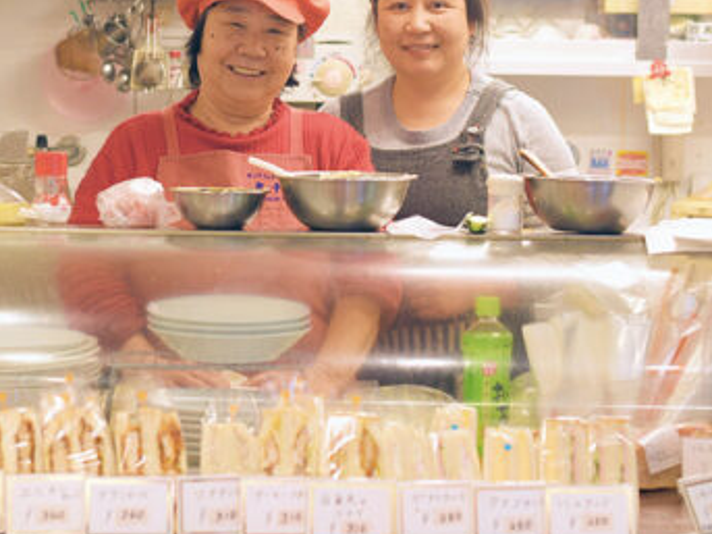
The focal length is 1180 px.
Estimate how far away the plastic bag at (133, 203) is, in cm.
213.3
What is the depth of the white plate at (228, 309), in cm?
198.3
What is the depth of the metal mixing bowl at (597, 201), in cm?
204.3
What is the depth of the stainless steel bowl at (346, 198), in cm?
205.3
